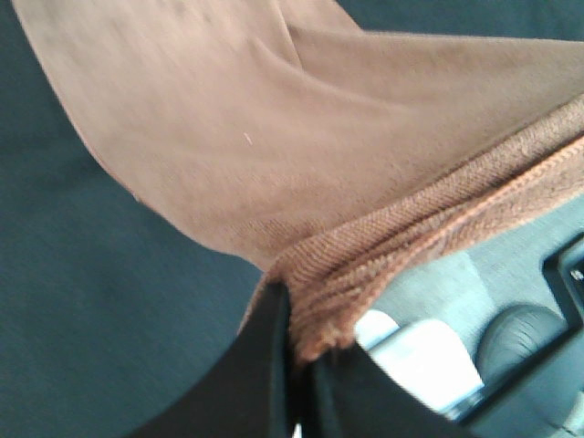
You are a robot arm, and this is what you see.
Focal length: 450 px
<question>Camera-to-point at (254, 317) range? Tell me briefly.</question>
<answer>It's about 97 mm away.</answer>
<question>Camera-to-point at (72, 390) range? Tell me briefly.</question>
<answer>It's about 359 mm away.</answer>
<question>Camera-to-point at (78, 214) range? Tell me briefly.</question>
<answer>It's about 379 mm away.</answer>
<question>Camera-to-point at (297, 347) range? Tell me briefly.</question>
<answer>It's about 90 mm away.</answer>
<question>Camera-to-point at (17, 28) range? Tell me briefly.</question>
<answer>It's about 388 mm away.</answer>
